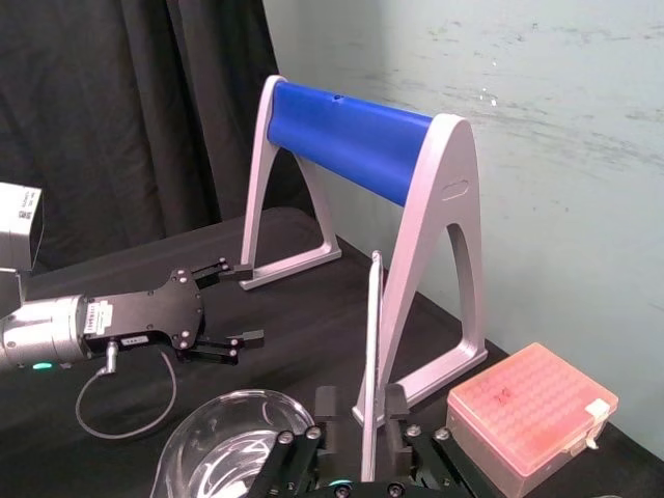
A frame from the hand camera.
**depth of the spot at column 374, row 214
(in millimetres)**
Approximately 1102 millimetres.

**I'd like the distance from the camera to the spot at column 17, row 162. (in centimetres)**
Approximately 104.3 centimetres.

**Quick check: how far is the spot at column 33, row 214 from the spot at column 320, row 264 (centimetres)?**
Approximately 42.6 centimetres.

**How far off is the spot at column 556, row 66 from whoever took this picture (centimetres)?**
Approximately 57.1 centimetres.

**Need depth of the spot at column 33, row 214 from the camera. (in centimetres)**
Approximately 24.7 centimetres.

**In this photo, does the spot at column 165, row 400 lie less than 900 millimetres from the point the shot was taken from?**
Yep.

